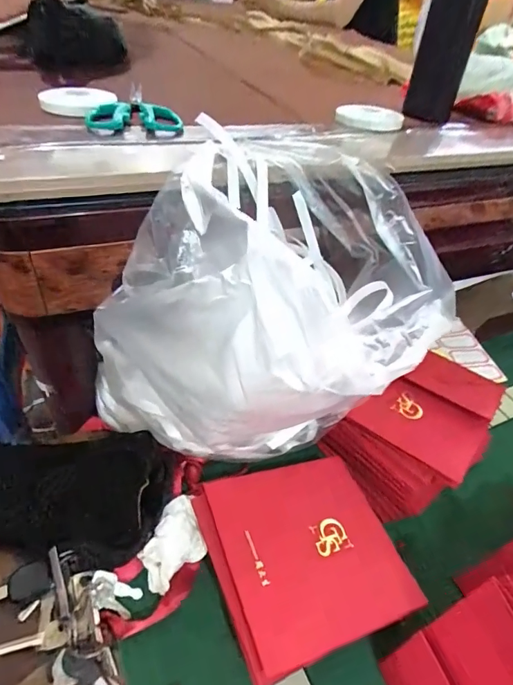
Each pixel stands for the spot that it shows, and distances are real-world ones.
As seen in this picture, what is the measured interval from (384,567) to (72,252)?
1.187 feet

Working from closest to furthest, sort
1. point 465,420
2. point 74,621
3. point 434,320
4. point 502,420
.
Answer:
point 434,320, point 74,621, point 465,420, point 502,420

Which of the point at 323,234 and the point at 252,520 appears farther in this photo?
the point at 323,234

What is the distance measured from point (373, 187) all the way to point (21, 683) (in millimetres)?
454

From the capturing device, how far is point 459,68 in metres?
0.537

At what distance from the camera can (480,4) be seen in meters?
0.491

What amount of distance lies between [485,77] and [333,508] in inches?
23.81

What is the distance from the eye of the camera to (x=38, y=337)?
92.6 cm

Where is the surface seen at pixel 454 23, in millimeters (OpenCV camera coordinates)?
(228, -367, 496)

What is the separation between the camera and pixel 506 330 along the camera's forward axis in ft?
2.160

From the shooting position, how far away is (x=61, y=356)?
3.174 feet

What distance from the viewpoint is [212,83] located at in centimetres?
109.2

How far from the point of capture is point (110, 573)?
360mm

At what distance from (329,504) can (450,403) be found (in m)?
0.159

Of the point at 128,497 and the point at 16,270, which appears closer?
the point at 16,270

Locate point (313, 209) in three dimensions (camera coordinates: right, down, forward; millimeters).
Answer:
(54, -126, 409)

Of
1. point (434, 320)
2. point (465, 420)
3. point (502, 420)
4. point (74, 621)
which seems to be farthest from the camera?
point (502, 420)

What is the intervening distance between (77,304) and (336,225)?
0.823ft

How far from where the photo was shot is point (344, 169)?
37.7cm

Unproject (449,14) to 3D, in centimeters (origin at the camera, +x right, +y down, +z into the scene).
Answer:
(22.0, -37.5, 49.2)

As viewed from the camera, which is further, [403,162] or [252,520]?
[403,162]

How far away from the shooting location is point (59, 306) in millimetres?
394

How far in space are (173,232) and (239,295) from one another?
166 millimetres
